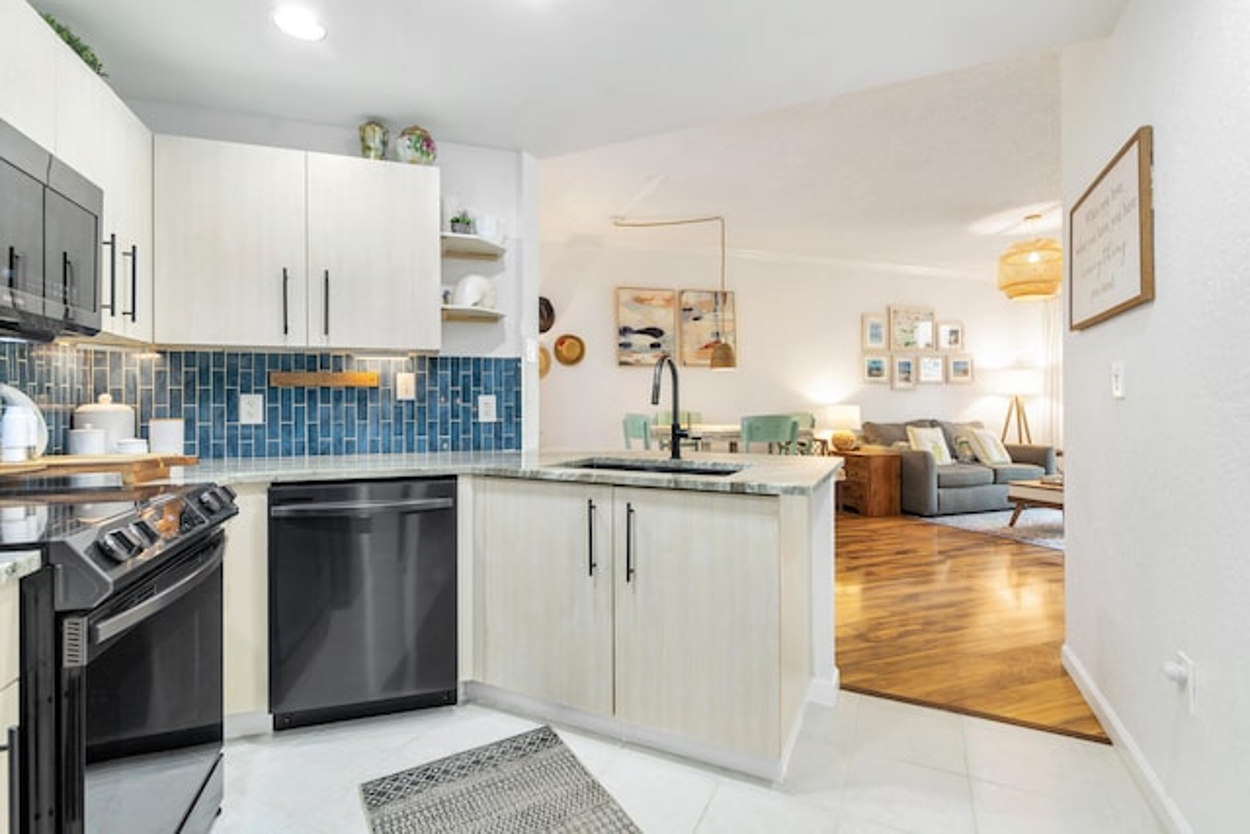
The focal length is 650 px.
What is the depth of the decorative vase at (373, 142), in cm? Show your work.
Edges: (373, 120), (373, 159)
Actual size ≈ 16.0 cm
Size in the image = 159 - 120 = 39 px
Distance = focal length · actual size / size in the image = 650 · 16.0 / 39 = 266.7 cm
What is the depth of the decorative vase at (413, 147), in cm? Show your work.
Edges: (394, 147), (436, 147)
Actual size ≈ 17.2 cm
Size in the image = 436 - 394 = 42 px
Distance = focal length · actual size / size in the image = 650 · 17.2 / 42 = 266.2 cm
